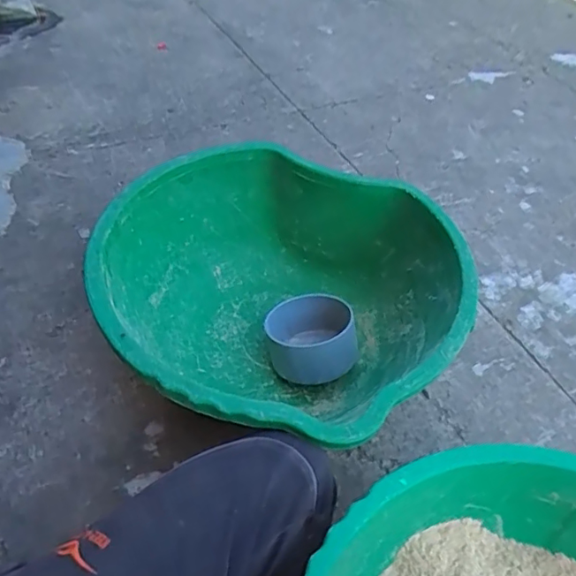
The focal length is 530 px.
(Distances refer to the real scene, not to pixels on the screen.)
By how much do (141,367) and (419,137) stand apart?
3.054ft

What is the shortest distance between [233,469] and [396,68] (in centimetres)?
129.3

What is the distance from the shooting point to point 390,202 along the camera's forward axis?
76.6 centimetres

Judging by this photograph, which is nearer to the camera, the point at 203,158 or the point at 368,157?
the point at 203,158

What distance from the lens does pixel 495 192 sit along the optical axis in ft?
3.645

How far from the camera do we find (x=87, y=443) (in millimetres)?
672

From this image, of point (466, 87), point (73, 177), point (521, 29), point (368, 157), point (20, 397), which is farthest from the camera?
point (521, 29)

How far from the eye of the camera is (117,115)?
3.793ft

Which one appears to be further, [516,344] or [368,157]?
[368,157]

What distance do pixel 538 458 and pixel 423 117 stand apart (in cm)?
98.5

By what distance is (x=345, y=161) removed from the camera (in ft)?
3.765

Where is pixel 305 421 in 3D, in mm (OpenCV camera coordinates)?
(16, 122, 489)

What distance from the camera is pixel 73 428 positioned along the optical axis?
0.686 metres

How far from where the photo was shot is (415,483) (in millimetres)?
476

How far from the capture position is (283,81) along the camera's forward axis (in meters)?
1.369

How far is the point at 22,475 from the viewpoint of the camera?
2.095 ft

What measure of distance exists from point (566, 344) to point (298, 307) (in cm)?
43.9

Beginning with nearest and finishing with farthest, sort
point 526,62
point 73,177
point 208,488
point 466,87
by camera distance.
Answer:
point 208,488 < point 73,177 < point 466,87 < point 526,62

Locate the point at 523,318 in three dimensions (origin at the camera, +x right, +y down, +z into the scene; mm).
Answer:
(386, 50, 877)

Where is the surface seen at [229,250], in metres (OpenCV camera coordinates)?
(-0.094, -0.060, 0.860)

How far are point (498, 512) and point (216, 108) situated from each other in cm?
102.0

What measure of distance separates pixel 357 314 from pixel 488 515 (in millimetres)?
353
